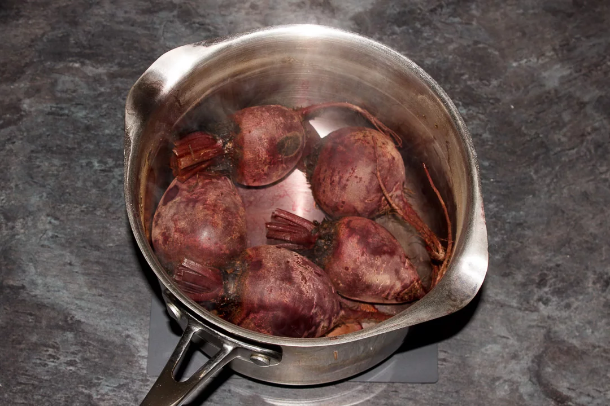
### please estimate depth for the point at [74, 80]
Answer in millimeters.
593 mm.

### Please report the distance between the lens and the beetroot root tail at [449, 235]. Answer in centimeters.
48.5 cm.

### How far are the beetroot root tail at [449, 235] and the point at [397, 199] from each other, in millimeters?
49 mm.

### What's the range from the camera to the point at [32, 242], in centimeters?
55.5 cm.

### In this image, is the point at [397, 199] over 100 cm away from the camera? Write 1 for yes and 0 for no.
0

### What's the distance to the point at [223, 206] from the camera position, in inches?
19.2 in.

